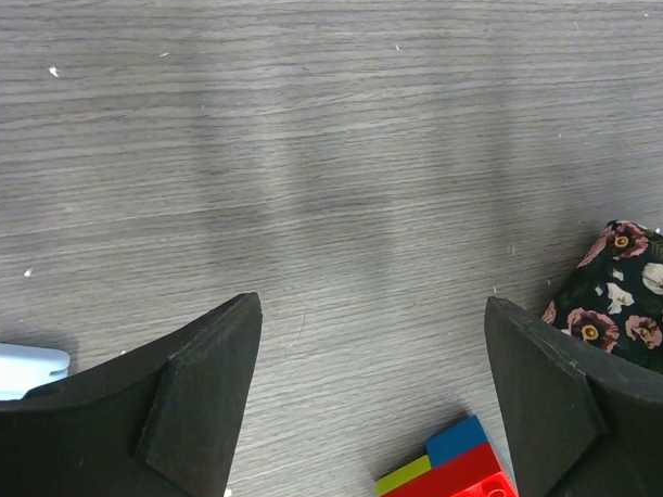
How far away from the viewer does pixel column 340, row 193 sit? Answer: 20.6 cm from the camera.
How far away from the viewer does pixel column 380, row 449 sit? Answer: 24.1 cm from the camera.
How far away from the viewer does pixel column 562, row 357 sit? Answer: 8.6 cm from the camera.
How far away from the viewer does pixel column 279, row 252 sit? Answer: 20.5 cm from the camera.
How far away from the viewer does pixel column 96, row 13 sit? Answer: 17.0 cm from the camera.
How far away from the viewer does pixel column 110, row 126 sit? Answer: 17.9 cm from the camera.
